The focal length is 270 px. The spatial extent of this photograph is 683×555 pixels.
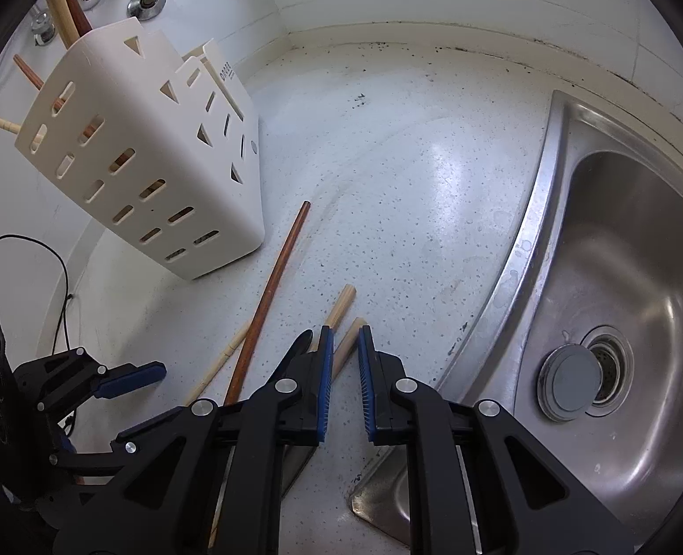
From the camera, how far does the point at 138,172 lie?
0.308ft

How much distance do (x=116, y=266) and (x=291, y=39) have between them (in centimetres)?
50.3

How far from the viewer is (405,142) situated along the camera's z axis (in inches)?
7.10

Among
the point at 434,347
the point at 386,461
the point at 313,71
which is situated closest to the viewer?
the point at 386,461

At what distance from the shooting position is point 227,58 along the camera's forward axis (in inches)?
12.82

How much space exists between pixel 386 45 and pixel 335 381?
42.9cm

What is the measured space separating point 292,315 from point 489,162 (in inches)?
6.37

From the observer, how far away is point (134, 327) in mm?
190

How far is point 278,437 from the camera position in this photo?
2.44 inches

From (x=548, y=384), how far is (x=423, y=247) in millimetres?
208

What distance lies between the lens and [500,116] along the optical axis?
16.8 centimetres

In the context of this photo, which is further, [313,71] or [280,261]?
[313,71]

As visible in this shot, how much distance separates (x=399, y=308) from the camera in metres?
0.133

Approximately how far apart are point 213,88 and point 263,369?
19.7 cm

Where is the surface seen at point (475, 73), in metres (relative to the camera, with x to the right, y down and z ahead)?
(0.144, -0.218, 0.204)

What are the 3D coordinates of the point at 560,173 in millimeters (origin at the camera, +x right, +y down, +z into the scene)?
(155, -73, 134)

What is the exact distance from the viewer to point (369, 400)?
78mm

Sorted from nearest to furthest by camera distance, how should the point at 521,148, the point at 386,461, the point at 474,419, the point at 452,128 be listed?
the point at 474,419
the point at 386,461
the point at 521,148
the point at 452,128

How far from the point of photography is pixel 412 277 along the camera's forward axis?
137mm

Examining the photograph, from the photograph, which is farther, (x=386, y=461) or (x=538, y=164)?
(x=538, y=164)

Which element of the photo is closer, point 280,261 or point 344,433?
point 344,433

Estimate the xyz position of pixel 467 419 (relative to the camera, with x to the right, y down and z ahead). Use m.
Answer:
(0.039, 0.044, 0.069)

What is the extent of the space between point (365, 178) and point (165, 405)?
21.5 cm
